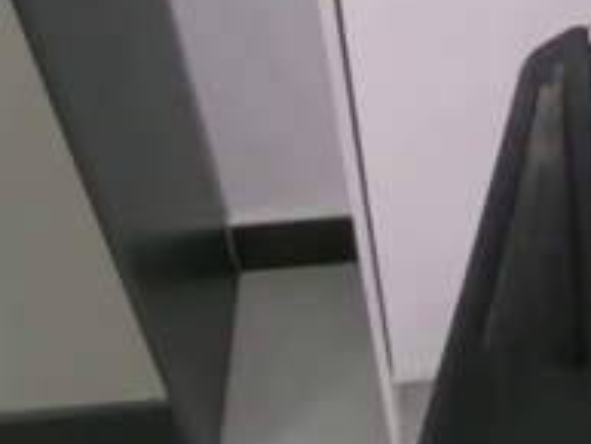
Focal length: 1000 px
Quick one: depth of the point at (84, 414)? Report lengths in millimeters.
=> 951
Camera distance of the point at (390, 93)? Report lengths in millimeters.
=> 670
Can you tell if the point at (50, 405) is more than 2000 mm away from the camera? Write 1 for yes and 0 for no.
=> 0
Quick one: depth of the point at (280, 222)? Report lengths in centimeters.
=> 115.6
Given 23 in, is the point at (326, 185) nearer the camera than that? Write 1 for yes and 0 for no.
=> 0
